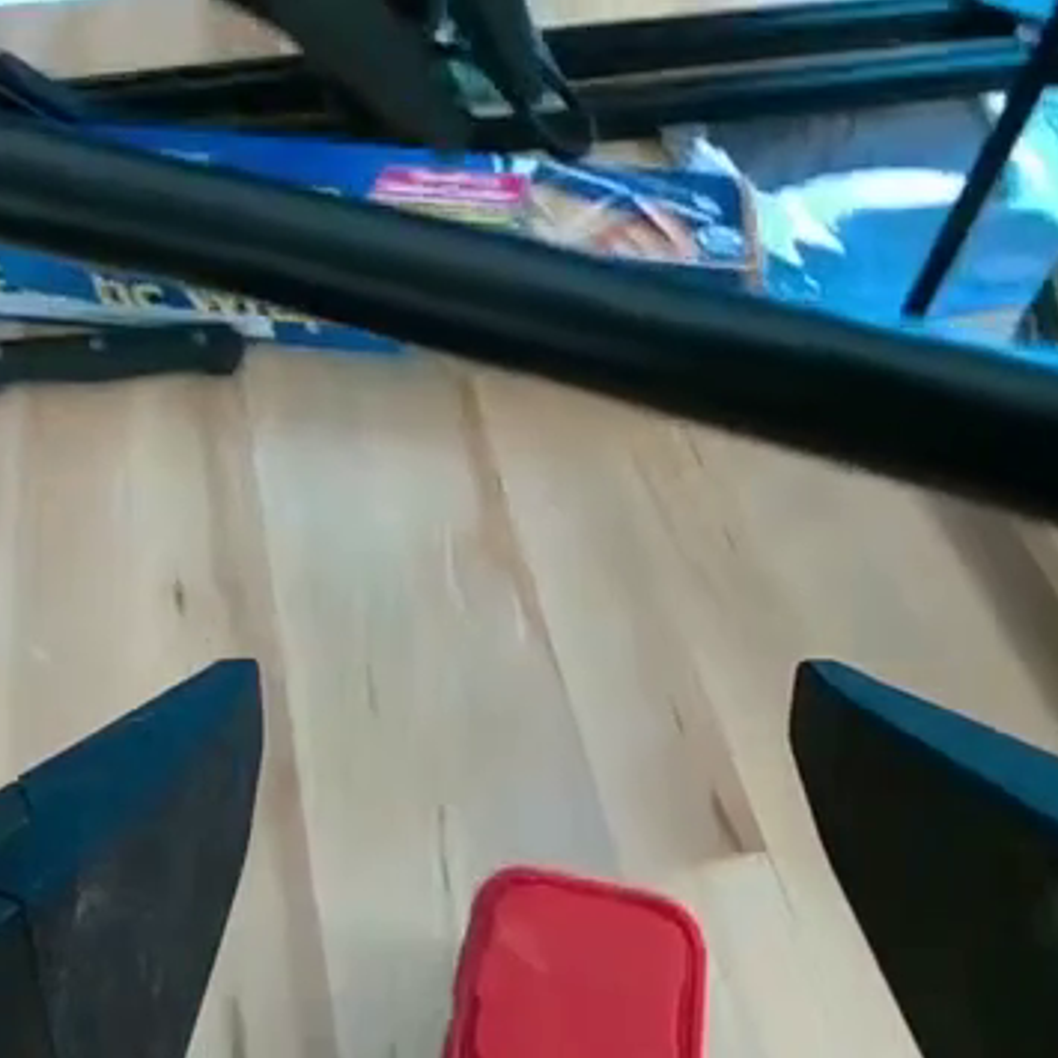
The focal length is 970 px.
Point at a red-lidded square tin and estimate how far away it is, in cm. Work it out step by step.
Pixel: (579, 955)
Edge pixels: (457, 967), (707, 967)
Size in pixels = 707 − 457 = 250 px
Actual size ≈ 4.9 cm
Depth = focal length × actual size ÷ size in pixels = 970 × 4.9 ÷ 250 = 19.0 cm
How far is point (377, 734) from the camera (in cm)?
30.1
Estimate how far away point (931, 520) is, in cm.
34.9
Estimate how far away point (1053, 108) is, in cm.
48.9
